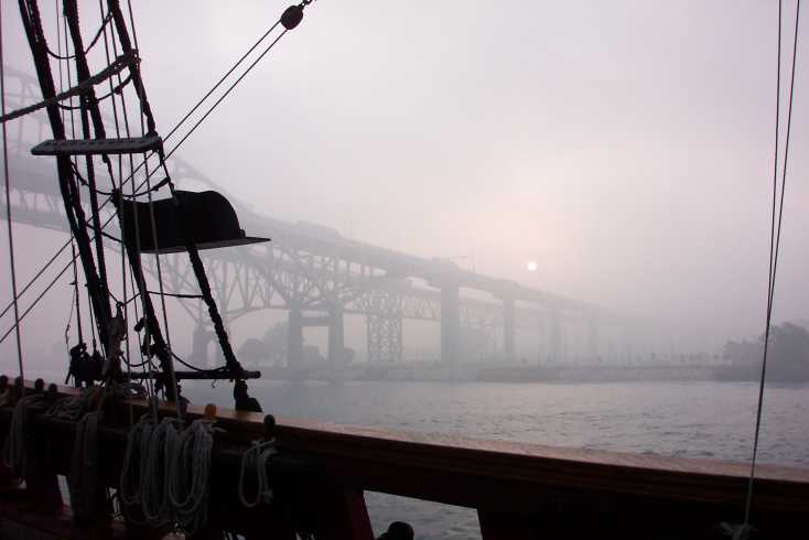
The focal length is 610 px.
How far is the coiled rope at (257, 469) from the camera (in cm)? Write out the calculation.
Opposite edges: (259, 440), (254, 507)
True size ≈ 23.2 cm
Size in pixels = √((259 − 254)² + (507 − 440)²) = 67 px
Depth = focal length × true size / size in pixels = 610 × 23.2 / 67 = 211.2 cm
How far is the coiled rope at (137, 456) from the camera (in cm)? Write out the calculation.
Opposite edges: (144, 415), (127, 507)
True size ≈ 38.2 cm
Size in pixels = √((144 − 127)² + (507 − 415)²) = 94 px
Depth = focal length × true size / size in pixels = 610 × 38.2 / 94 = 247.9 cm
